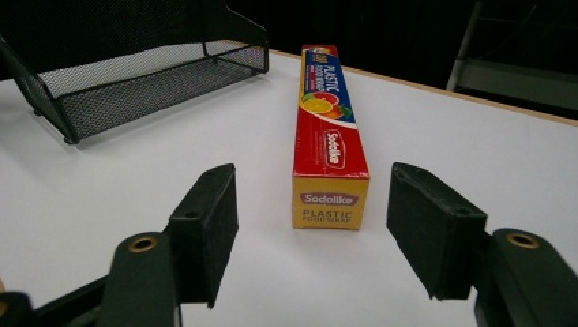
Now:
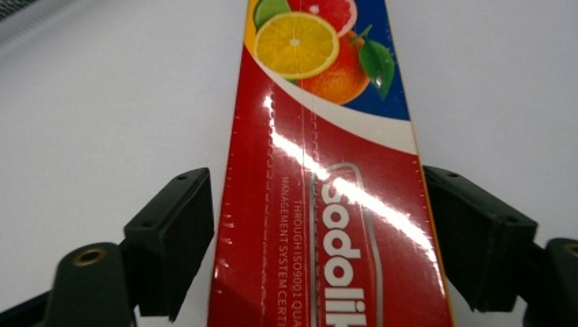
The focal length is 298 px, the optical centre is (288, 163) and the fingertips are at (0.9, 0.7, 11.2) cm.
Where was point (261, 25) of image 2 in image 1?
[304, 101]
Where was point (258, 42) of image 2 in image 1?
[304, 105]
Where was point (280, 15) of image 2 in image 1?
[311, 99]
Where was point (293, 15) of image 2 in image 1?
[316, 99]
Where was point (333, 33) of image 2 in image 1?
[330, 104]
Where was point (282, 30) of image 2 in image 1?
[313, 102]
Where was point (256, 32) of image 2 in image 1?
[303, 103]
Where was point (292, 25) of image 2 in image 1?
[316, 101]
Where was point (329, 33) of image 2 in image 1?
[329, 104]
